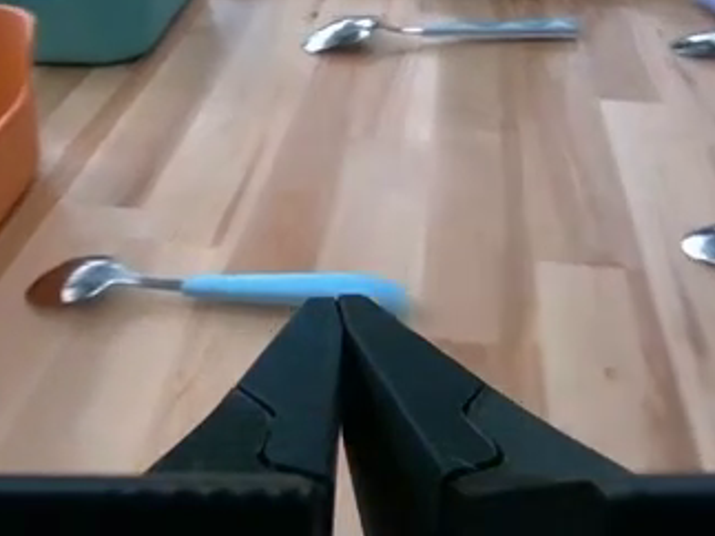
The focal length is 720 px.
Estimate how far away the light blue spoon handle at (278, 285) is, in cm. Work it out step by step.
True size ≈ 8.7 cm
Opposite edges: (185, 279), (405, 295)
Apparent size = √((405 − 185)² + (295 − 279)²) = 221 px
Depth = focal length × true size / apparent size = 720 × 8.7 / 221 = 28.3 cm
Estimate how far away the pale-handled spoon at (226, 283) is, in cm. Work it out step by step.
True size ≈ 15.4 cm
Opposite edges: (36, 279), (404, 288)
Apparent size = √((404 − 36)² + (288 − 279)²) = 368 px
Depth = focal length × true size / apparent size = 720 × 15.4 / 368 = 30.1 cm
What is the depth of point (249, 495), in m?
0.03
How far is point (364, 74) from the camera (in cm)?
44.2
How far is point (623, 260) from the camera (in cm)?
29.2
